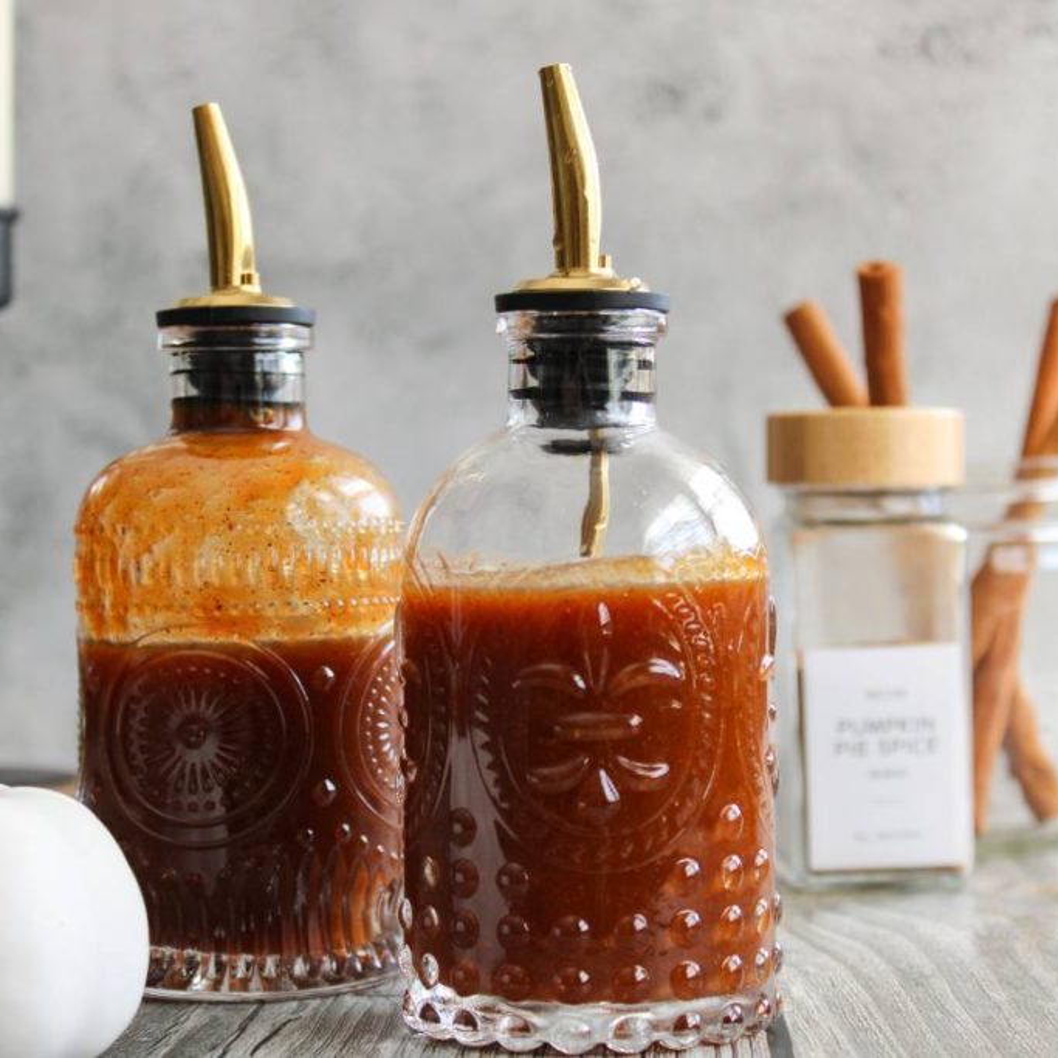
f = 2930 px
Q: Determine the physical width of the orange pumpkin syrup located at (592, 790). I need it in cm. Just the number.
A: 7.5
Q: How wide should I open the fingers to get around the glass bottle with gold spout located at (247, 651)? I need it in cm. Just the number.
A: 6.9
Q: What length does the wooden jar lid have? I need it in cm. Just the number.
A: 5.1
Q: Estimate the physical length of the glass bottle with gold spout located at (247, 651) from the picture. I need it in cm. Just the number.
A: 19.8
